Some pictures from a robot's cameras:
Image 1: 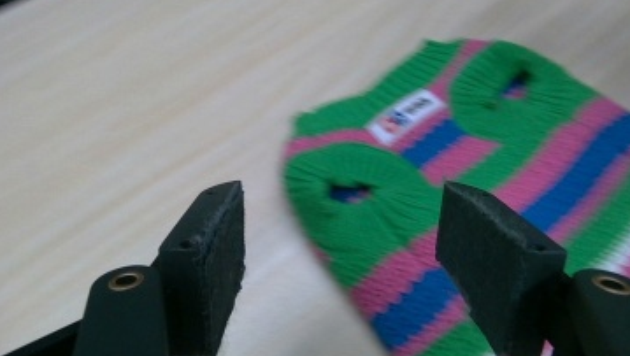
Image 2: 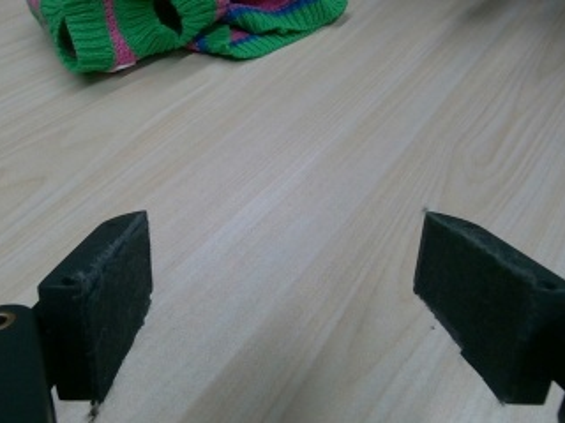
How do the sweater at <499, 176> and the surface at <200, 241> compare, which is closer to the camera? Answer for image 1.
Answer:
The nearer one is the surface at <200, 241>.
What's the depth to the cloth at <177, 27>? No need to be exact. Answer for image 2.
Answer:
243mm.
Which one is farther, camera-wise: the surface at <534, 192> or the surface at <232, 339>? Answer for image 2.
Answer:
The farther one is the surface at <534, 192>.
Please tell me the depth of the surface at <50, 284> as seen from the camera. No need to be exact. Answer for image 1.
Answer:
Roughly 175mm.
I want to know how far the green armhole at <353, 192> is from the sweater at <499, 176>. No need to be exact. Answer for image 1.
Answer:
~68mm
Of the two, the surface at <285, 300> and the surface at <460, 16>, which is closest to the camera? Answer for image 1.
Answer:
The surface at <285, 300> is closer.
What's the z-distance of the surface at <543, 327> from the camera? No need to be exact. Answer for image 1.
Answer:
72mm from the camera.
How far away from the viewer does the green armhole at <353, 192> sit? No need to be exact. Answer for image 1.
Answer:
Looks like 179mm.
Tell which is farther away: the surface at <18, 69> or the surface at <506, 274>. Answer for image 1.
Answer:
The surface at <18, 69> is deeper.
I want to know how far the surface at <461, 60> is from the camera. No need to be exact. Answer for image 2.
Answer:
Depth: 267mm.
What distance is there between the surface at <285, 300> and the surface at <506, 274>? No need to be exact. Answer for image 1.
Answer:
Close to 105mm.
